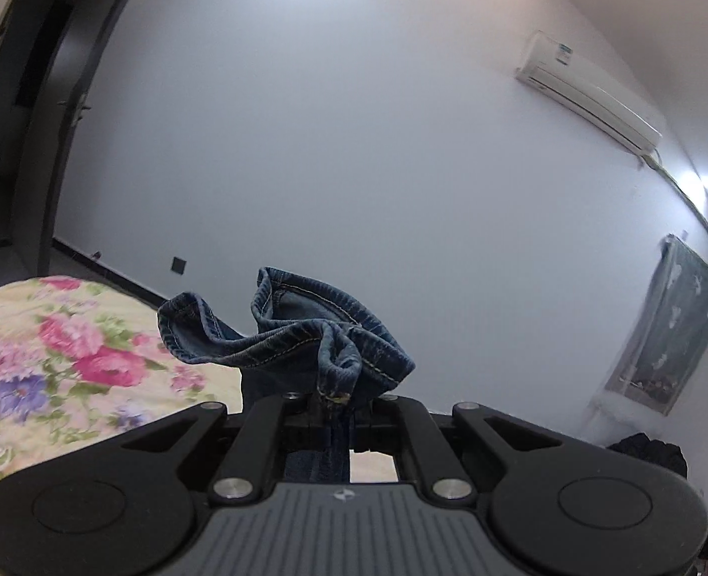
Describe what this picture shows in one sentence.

A black gripper holds a bunched-up piece of blue denim above a bed with a floral cover, in a room with pale walls and an air conditioner mounted high up.

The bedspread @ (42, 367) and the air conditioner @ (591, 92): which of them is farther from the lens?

The air conditioner

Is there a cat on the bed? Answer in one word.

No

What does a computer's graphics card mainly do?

Renders images for display

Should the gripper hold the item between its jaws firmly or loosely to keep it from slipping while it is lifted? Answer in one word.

Firmly

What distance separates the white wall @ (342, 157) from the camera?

Approx. 1.76m

